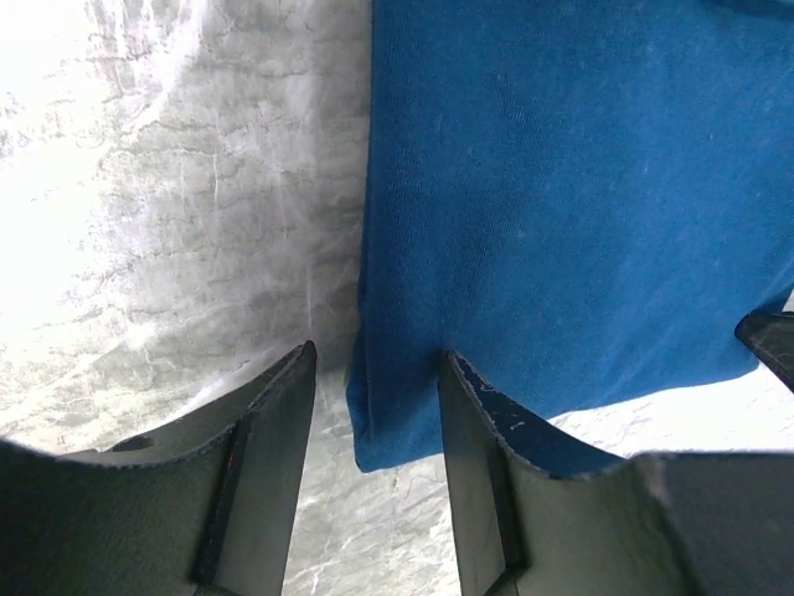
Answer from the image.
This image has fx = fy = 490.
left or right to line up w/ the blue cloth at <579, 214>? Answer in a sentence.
For alignment with the blue cloth at <579, 214>, the direction of travel is right.
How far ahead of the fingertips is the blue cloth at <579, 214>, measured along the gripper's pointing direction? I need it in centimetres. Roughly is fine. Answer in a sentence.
Moving straight along its axis, the tool tip reaches the level of the blue cloth at <579, 214> after 4 cm.
